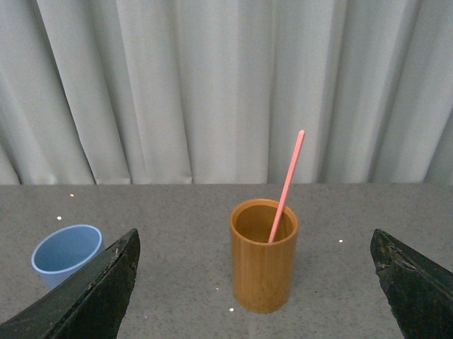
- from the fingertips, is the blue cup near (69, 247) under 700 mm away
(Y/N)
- Y
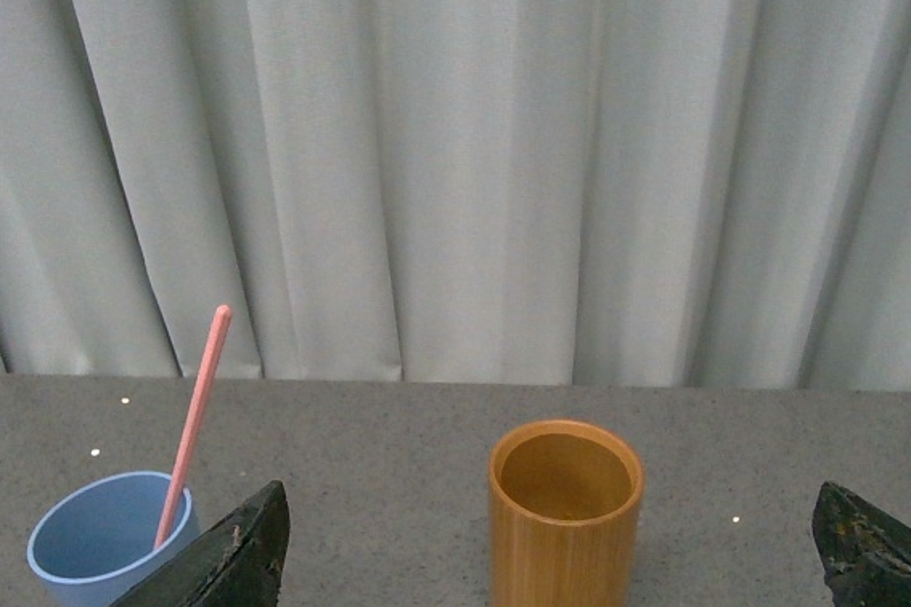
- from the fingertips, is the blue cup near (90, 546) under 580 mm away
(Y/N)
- Y
